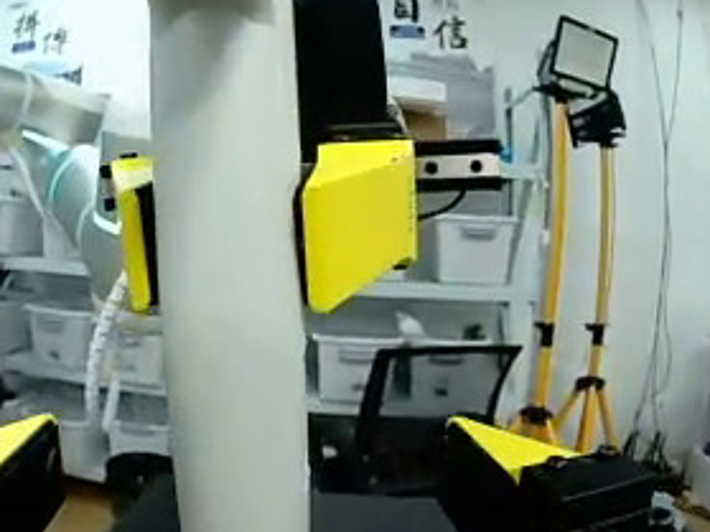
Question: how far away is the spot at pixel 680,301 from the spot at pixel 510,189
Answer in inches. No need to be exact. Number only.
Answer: 44

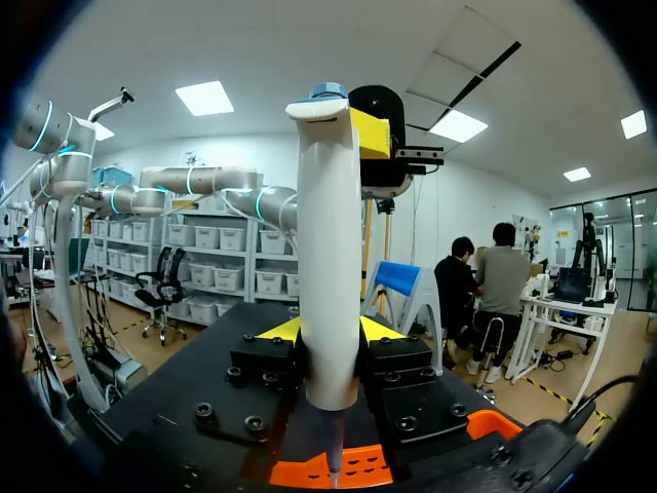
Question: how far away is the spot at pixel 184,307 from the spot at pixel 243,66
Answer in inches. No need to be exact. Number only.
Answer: 103

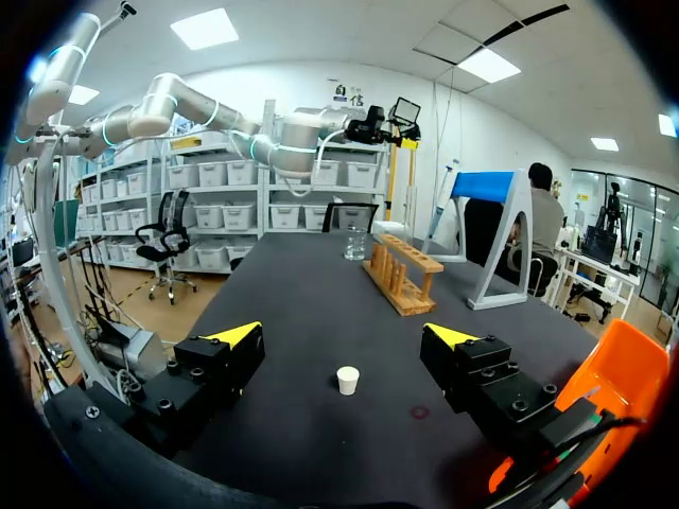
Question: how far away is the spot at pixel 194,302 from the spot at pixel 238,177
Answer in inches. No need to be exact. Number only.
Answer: 48

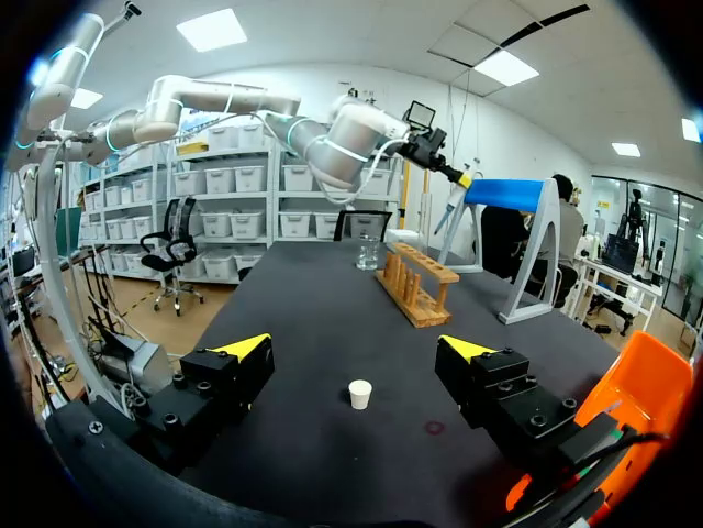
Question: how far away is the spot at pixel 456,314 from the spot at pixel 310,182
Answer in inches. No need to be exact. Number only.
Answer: 73

